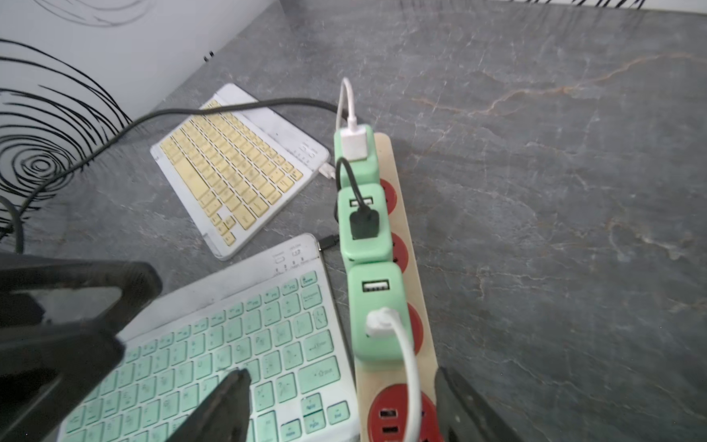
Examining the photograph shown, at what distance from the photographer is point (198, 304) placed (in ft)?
0.75

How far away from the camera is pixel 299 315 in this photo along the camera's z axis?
205 mm

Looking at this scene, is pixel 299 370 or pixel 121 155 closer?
pixel 299 370

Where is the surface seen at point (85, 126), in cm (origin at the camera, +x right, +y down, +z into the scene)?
(-45.0, -14.7, 43.5)

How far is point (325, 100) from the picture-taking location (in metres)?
0.33

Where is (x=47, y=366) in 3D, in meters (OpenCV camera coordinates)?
(-0.088, 0.039, 0.073)

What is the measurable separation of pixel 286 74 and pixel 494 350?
0.39 m

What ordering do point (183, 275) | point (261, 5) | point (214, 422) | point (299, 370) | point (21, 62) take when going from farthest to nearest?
1. point (261, 5)
2. point (21, 62)
3. point (183, 275)
4. point (299, 370)
5. point (214, 422)

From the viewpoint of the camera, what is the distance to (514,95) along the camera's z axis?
26.1cm

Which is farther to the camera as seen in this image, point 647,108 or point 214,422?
point 647,108

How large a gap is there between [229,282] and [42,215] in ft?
1.23

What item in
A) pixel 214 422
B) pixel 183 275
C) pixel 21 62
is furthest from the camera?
pixel 21 62

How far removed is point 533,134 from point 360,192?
0.19 meters

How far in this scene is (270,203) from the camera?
266 millimetres

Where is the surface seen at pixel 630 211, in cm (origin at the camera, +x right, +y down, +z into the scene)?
(18.4, -0.5, 18.9)

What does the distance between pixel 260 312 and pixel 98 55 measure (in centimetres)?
49.9

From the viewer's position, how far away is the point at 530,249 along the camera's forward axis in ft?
0.63

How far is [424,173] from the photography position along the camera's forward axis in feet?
0.80

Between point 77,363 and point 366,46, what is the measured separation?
39.6 centimetres

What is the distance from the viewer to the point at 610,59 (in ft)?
0.83

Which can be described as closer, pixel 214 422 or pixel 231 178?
pixel 214 422

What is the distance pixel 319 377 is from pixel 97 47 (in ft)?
1.86

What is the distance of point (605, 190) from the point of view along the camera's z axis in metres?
0.20
